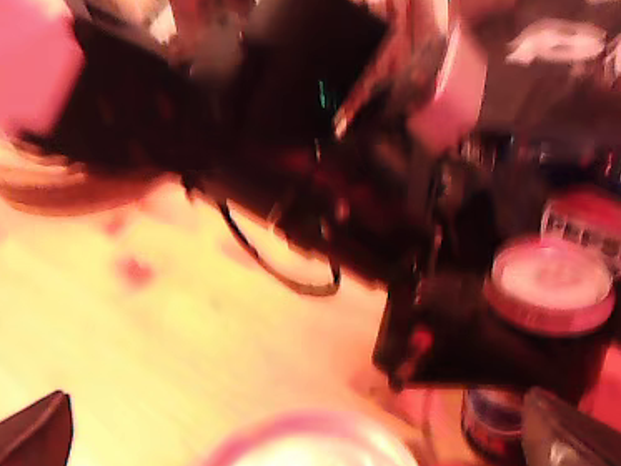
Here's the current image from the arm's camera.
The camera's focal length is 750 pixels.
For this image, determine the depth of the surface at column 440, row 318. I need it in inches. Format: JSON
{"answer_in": 12.6}

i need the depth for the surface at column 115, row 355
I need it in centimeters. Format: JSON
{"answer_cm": 53.5}

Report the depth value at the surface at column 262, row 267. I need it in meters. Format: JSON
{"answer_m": 0.597}

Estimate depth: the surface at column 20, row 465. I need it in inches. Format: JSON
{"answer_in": 4.2}

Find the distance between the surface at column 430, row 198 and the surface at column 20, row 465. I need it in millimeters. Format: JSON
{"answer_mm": 283}

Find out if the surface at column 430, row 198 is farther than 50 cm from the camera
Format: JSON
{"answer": false}

